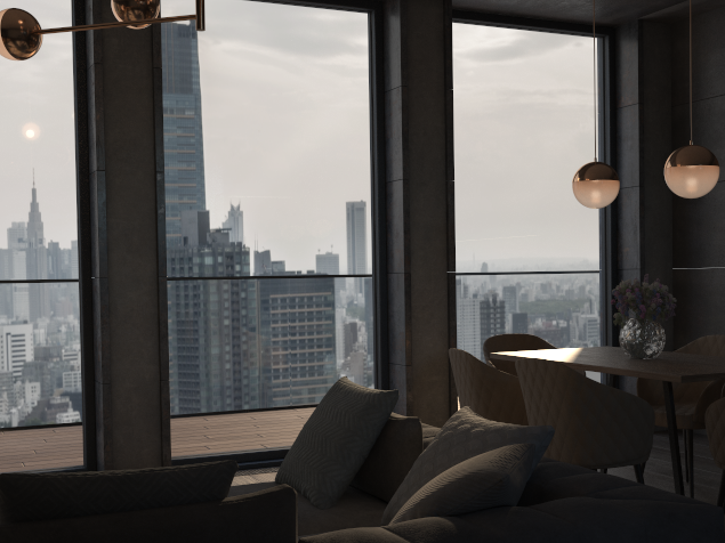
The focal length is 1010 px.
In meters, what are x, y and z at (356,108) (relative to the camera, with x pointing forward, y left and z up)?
(6.69, 0.04, 1.07)

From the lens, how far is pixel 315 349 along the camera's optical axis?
6.56 metres

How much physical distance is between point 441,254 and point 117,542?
464cm

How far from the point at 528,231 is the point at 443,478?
4.77 metres

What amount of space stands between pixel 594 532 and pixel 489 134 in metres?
4.97

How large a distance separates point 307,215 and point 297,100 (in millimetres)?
732

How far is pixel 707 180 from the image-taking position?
4402 mm

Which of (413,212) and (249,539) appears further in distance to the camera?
(413,212)

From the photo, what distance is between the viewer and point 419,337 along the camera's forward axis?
6.57m

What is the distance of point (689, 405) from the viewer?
5.24 metres

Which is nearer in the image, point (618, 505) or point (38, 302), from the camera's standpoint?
point (618, 505)

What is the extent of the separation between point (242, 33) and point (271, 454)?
8.70ft

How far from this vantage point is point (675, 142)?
7.40 m

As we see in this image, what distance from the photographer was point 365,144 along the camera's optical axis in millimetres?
6717

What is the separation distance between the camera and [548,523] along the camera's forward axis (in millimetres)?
2405

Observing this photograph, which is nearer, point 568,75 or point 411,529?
point 411,529

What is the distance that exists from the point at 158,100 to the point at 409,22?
68.8 inches

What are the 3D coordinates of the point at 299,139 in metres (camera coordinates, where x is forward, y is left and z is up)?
(6.53, 0.40, 0.84)

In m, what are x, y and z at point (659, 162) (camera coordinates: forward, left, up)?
(7.38, -2.18, 0.80)

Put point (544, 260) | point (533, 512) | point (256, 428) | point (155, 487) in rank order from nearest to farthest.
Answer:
point (155, 487), point (533, 512), point (256, 428), point (544, 260)

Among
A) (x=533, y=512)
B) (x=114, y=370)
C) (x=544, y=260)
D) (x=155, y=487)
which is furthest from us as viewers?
(x=544, y=260)

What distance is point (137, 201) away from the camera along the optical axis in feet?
19.1

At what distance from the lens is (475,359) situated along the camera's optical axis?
15.1ft
